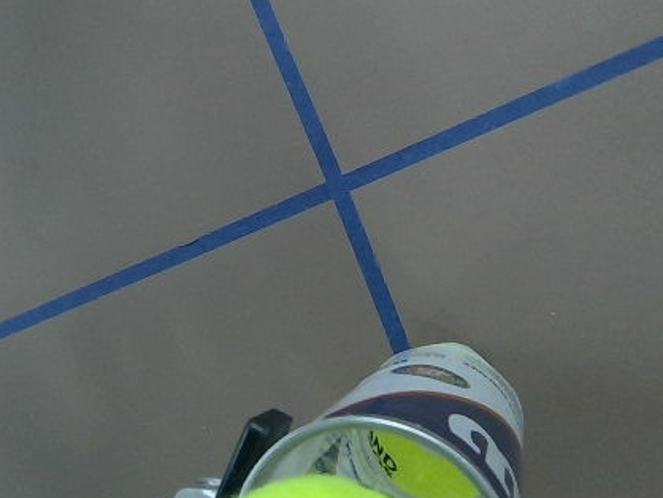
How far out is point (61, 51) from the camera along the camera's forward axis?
1.468ft

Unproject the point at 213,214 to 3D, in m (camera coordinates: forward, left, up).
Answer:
(0.427, 0.070, 0.020)

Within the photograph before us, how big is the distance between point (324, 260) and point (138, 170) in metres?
0.128

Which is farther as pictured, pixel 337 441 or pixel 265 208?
pixel 265 208

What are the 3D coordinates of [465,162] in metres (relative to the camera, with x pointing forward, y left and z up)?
(0.393, -0.070, 0.046)

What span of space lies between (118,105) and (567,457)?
1.050ft

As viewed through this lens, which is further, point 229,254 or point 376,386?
point 229,254

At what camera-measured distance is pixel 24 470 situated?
1.514 ft

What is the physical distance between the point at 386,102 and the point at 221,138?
3.87 inches

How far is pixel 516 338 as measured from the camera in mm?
389

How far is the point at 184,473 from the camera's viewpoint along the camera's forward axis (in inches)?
17.13

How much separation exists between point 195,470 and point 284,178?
0.592ft

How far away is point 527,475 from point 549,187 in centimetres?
14.8

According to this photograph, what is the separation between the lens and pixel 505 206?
38.9 centimetres

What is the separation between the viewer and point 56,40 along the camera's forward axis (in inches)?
17.63

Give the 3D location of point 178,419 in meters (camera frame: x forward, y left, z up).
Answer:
(0.435, 0.091, -0.102)

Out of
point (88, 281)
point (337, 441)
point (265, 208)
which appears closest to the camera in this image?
point (337, 441)

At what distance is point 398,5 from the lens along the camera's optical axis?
1.307 feet

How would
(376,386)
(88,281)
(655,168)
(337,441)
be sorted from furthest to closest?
(88,281), (655,168), (376,386), (337,441)

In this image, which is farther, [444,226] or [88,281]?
[88,281]

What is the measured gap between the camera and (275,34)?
0.415 metres

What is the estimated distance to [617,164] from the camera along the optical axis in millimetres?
376

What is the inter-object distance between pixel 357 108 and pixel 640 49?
143 millimetres
